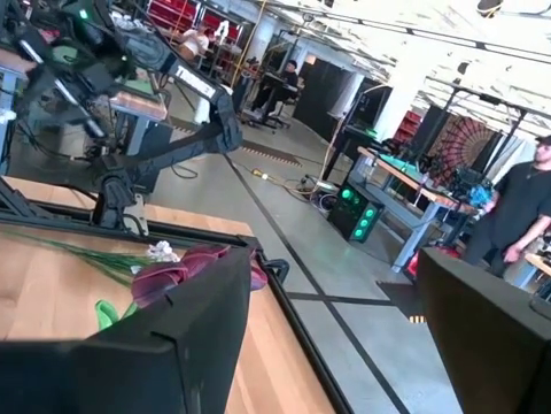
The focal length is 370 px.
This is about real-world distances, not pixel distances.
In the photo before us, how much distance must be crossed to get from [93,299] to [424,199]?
11.286 ft

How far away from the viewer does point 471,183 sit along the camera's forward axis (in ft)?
11.410

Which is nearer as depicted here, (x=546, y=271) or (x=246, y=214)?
(x=546, y=271)

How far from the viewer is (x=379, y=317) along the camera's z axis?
8.626 ft

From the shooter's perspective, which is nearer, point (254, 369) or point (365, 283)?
point (254, 369)

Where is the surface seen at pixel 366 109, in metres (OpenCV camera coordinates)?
(1.082, -1.144, 4.316)

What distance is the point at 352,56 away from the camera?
212.81 inches

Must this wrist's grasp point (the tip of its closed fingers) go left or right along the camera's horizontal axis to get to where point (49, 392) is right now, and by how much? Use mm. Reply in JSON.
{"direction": "left", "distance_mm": 39}

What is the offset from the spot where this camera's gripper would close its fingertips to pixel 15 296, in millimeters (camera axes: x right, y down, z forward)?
(-412, 118, 479)

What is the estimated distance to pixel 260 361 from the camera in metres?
0.659

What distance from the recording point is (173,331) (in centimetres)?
6.2

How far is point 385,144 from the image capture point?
4.170 m

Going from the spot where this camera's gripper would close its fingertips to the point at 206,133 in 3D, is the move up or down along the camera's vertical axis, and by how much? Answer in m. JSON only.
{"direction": "up", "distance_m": 0.178}

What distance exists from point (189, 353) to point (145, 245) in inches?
32.43

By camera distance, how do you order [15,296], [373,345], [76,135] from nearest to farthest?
[15,296] < [373,345] < [76,135]

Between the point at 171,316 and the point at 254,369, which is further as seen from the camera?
the point at 254,369

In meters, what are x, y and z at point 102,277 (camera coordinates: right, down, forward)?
(-0.313, 0.128, 0.694)

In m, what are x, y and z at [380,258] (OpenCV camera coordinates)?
(1.054, 0.509, 3.661)

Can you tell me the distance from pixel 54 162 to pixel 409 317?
276.6 centimetres

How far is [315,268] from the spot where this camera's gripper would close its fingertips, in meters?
2.884

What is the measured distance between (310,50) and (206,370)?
5935mm

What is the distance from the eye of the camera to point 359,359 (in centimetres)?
213.8

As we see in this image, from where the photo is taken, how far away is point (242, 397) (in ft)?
1.902

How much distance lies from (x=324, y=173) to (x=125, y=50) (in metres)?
4.148

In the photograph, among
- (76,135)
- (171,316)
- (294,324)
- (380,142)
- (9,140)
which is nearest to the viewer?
(171,316)

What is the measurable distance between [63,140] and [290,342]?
109.05 inches

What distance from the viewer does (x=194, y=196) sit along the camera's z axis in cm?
322.5
